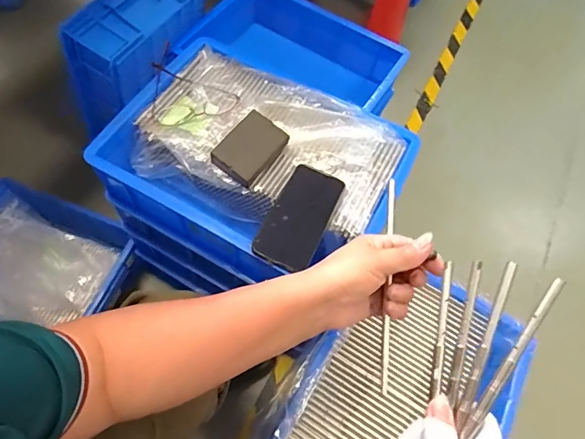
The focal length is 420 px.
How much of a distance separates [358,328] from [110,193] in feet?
1.516

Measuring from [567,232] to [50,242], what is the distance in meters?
1.371

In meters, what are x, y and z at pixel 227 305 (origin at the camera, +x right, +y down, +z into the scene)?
(-0.056, 0.073, 0.354)

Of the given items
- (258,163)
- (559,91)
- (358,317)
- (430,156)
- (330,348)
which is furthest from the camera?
(559,91)

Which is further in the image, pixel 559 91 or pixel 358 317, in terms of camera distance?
pixel 559 91

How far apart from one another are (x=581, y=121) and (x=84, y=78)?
1468 mm

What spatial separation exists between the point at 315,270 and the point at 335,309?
0.125ft

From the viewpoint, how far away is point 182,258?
76.7 cm

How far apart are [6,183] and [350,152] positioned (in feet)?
2.287

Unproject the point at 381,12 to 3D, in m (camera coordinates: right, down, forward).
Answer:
(0.216, -0.503, 1.038)

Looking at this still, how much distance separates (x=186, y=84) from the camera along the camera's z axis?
653 mm

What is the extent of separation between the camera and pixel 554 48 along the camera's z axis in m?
1.636

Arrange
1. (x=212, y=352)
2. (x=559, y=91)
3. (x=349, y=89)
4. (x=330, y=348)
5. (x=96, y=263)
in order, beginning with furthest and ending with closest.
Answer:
1. (x=559, y=91)
2. (x=349, y=89)
3. (x=96, y=263)
4. (x=330, y=348)
5. (x=212, y=352)

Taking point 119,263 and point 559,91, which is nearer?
point 119,263

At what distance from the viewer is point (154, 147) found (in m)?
0.610

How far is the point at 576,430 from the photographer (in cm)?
81.3

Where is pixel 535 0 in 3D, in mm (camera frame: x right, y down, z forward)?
(942, -853, 1700)

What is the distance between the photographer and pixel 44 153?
3.888 feet

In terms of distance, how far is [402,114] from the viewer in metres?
1.177

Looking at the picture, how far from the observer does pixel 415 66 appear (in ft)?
4.282

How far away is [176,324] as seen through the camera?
0.339 m

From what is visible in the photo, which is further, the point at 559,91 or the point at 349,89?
the point at 559,91

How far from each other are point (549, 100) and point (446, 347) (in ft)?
4.592
